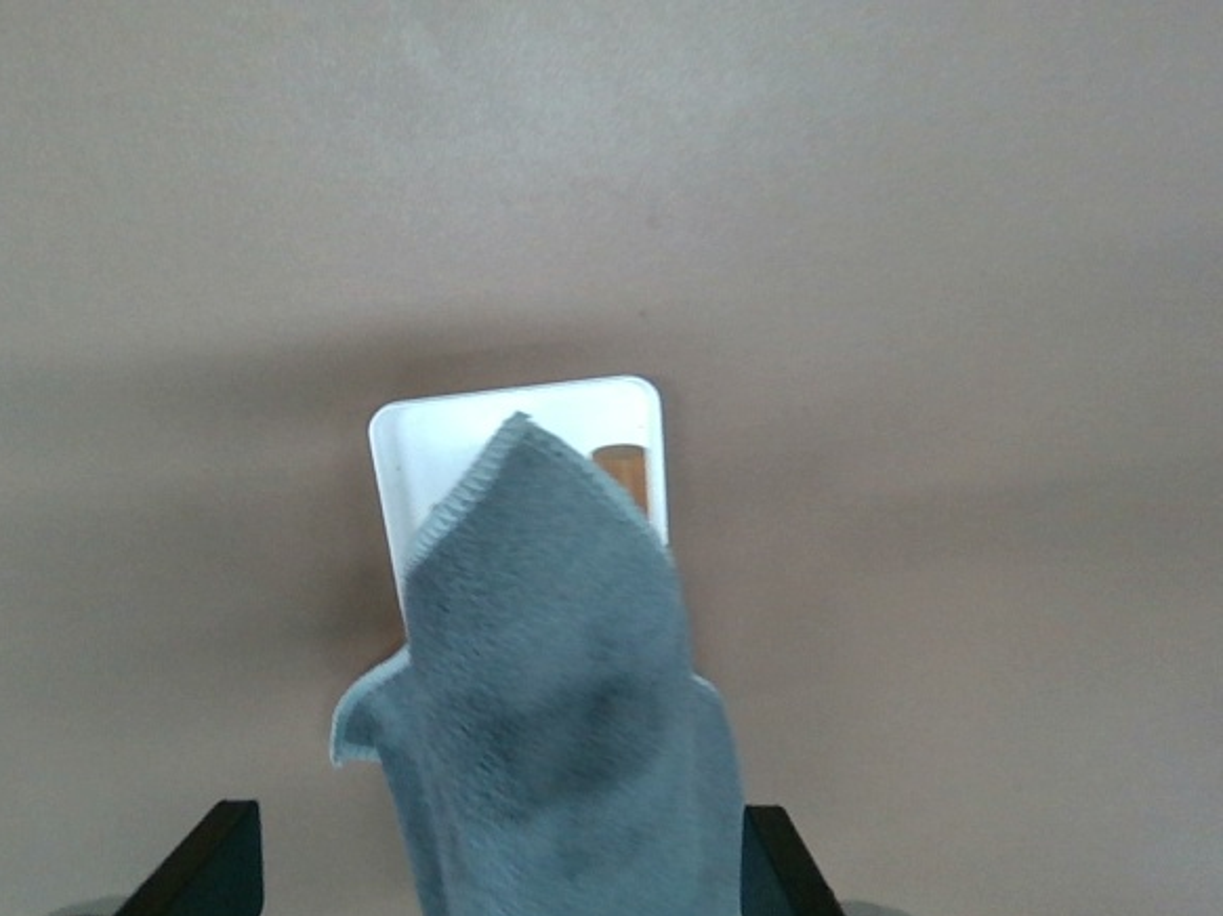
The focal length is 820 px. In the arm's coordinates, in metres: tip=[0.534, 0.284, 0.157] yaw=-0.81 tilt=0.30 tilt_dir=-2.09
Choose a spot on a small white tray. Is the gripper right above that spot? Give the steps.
Small white tray: at (427, 442)
Going straight down, the gripper lands at: (501, 732)
Offset right in the image ≈ -0.021 m
Offset up in the image ≈ 0.036 m
Image right, in the arm's axes = (cos(yaw), sin(yaw)) = (cos(-0.81), sin(-0.81)) = (0.689, -0.724)
Image up, in the arm's axes = (-sin(yaw), cos(yaw)) = (0.724, 0.689)
Move = offset right * image right + offset up * image up = -0.021 * (0.689, -0.724) + 0.036 * (0.724, 0.689) = (0.012, 0.040) m
New position = tip + move = (0.534, 0.284) + (0.012, 0.040) = (0.546, 0.324) m
Length of the move = sqrt(0.012^2 + 0.040^2) = 0.042 m
Lined up (within 0.02 m)? 0.042 >= 0.02, so no
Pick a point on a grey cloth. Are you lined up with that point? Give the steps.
Grey cloth: at (547, 736)
Going straight down, the gripper lands at: (501, 732)
Offset right in the image ≈ 0.011 m
Offset up in the image ≈ -0.005 m
Image right, in the arm's axes = (cos(yaw), sin(yaw)) = (cos(-0.81), sin(-0.81)) = (0.689, -0.724)
Image up, in the arm's axes = (-sin(yaw), cos(yaw)) = (0.724, 0.689)
Move = offset right * image right + offset up * image up = 0.011 * (0.689, -0.724) + (-0.005) * (0.724, 0.689) = (0.004, -0.011) m
New position = tip + move = (0.534, 0.284) + (0.004, -0.011) = (0.538, 0.273) m
Length of the move = sqrt(0.004^2 + (-0.011)^2) = 0.012 m
Lined up (within 0.02 m)? 0.012 < 0.02, so yes
